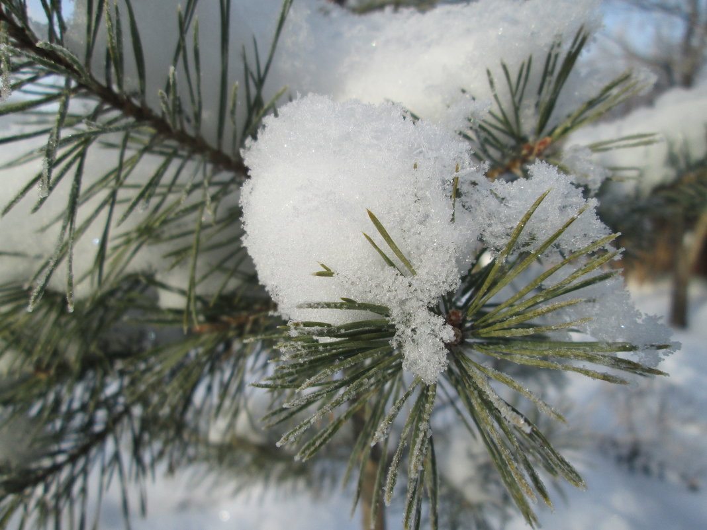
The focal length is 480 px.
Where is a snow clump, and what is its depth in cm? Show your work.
Position in the image: (411, 208)
Endpoints: (245, 184), (662, 329)
Size in pixels = sqrt((662 - 245)**2 + (329 - 184)**2) = 441 px
True size ~ 11.0 cm
Depth = focal length * true size / size in pixels = 480 * 11.0 / 441 = 12.0 cm
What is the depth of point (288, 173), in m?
0.129
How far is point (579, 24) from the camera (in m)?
0.152
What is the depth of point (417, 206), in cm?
11.7
